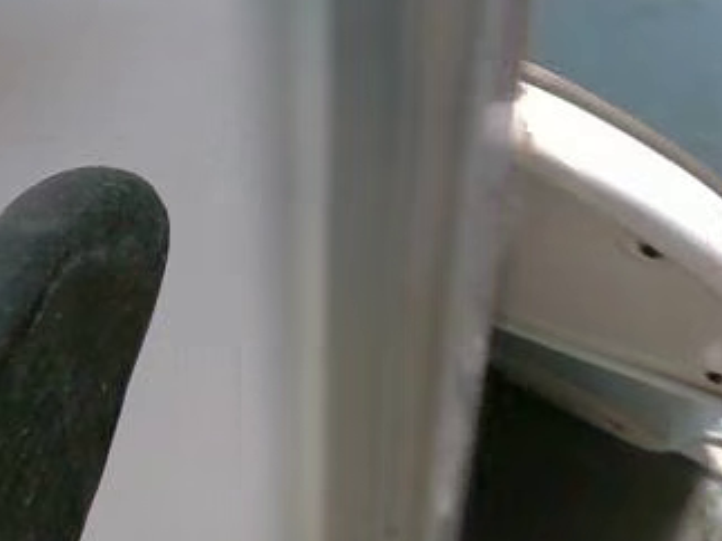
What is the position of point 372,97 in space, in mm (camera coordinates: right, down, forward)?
(2, -28, 144)

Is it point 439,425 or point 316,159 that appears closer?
point 316,159

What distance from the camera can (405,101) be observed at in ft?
0.475

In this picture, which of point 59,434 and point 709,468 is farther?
point 709,468

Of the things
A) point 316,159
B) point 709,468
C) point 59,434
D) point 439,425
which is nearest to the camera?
point 59,434

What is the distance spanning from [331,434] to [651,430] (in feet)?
1.238

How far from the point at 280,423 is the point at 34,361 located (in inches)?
4.97

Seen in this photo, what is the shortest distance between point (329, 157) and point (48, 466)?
0.287 feet

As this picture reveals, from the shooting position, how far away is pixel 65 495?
3.06 inches

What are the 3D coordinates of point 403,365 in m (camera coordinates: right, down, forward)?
(0.008, 0.018, 0.182)

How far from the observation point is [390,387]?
18.5 centimetres

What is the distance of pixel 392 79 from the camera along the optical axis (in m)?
0.142

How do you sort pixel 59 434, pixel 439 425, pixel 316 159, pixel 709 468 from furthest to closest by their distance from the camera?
1. pixel 709 468
2. pixel 439 425
3. pixel 316 159
4. pixel 59 434

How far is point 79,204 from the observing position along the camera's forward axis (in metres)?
0.084

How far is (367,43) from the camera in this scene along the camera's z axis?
138 millimetres

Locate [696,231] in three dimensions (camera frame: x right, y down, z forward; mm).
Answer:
(92, -11, 245)

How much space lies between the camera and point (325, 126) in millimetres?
148

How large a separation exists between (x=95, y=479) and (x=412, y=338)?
0.100 m

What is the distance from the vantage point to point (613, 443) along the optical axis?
0.552 meters

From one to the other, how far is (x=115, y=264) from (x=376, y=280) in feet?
0.286

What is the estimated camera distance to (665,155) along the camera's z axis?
25.6cm

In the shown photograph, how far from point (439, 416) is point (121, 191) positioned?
12.1cm

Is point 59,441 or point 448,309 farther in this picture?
point 448,309
